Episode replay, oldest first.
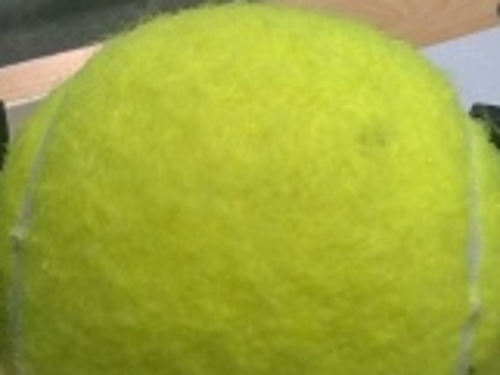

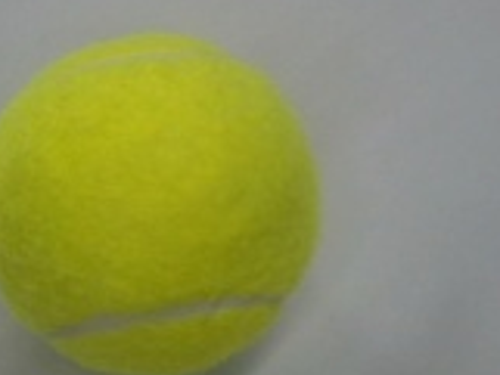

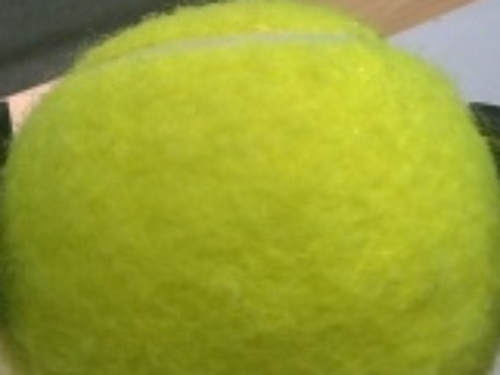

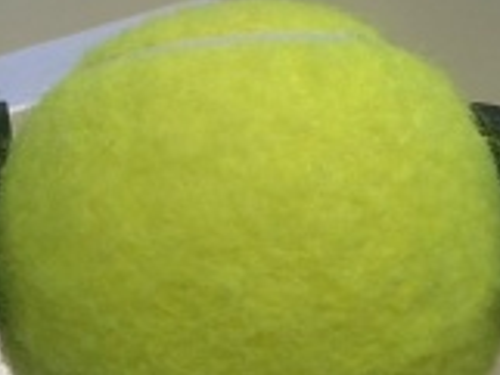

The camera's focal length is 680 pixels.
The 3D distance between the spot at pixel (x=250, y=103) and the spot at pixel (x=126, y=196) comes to 1.8 centimeters.
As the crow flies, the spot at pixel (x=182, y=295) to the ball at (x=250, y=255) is 0.9 centimeters.
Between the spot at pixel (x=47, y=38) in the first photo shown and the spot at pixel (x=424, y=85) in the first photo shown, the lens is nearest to the spot at pixel (x=424, y=85) in the first photo shown.
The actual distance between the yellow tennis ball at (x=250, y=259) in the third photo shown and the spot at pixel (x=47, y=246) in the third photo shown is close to 2.6 centimeters.
